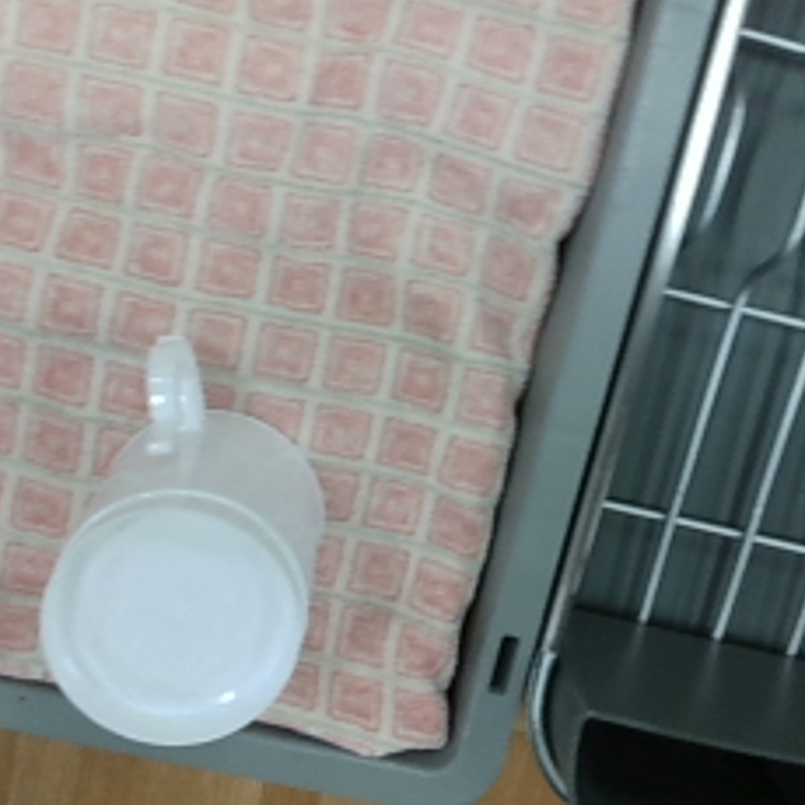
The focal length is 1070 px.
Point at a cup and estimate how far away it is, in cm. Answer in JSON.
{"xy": [176, 610], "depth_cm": 27.6}
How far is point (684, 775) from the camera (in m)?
0.390
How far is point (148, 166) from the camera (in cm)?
32.9
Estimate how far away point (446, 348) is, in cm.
33.4
